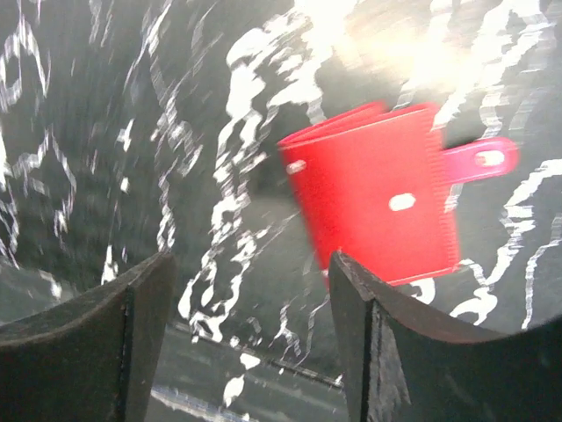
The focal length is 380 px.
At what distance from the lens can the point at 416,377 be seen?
0.07m

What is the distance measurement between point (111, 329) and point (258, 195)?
173 mm

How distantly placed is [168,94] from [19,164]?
0.13 m

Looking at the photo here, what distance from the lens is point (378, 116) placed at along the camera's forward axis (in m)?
0.22

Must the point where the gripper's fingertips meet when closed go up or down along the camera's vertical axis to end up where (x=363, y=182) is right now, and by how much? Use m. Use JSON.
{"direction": "up", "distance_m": 0.036}

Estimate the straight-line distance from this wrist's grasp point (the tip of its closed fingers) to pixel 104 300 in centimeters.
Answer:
6.5

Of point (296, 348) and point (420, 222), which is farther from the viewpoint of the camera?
point (296, 348)

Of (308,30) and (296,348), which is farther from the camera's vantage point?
(296,348)

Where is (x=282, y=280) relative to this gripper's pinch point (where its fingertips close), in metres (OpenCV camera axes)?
(0.013, 0.030, 0.121)

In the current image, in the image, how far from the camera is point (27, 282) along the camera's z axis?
0.30 m

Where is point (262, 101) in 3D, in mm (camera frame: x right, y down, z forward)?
(-11, -68, 237)

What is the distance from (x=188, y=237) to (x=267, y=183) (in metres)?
0.07

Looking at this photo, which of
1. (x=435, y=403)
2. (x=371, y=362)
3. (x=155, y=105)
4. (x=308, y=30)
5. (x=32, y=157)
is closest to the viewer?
(x=435, y=403)

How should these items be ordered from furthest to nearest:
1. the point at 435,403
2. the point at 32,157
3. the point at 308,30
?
1. the point at 32,157
2. the point at 308,30
3. the point at 435,403

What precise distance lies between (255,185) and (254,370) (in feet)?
0.49

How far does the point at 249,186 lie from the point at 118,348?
17.1 cm

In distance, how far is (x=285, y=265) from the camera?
0.27 metres

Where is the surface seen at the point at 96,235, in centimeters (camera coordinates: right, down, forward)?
(-13.8, 1.8, 27.8)

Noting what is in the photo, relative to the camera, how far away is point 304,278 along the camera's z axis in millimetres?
267

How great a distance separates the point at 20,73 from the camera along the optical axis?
0.821 ft

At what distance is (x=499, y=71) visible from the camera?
21.7 cm

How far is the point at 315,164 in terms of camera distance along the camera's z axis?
0.23 m

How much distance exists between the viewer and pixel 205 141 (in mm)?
248

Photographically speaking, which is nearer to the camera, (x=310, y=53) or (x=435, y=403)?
(x=435, y=403)

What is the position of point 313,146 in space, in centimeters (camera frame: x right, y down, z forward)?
(1.9, -3.8, 22.5)

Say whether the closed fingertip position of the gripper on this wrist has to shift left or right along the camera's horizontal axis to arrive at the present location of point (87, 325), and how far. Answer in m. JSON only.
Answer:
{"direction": "left", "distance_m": 0.028}
